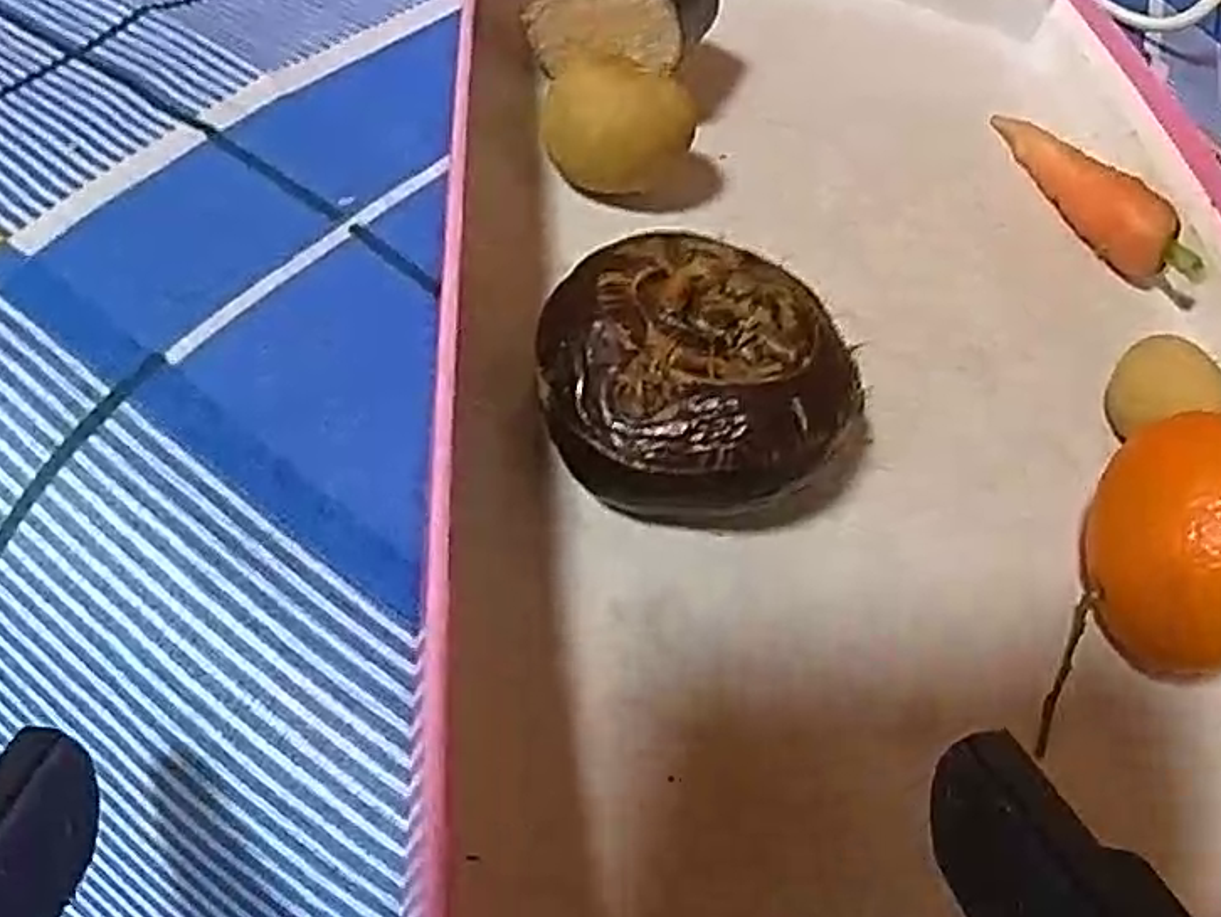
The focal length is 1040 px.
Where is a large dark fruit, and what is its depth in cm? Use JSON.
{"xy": [698, 377], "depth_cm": 13.6}
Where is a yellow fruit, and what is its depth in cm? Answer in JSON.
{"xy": [618, 125], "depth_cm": 17.9}
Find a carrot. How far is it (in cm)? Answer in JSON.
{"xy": [1102, 201], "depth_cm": 21.5}
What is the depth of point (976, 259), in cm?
20.7
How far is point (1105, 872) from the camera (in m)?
0.077
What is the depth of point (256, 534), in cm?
13.8
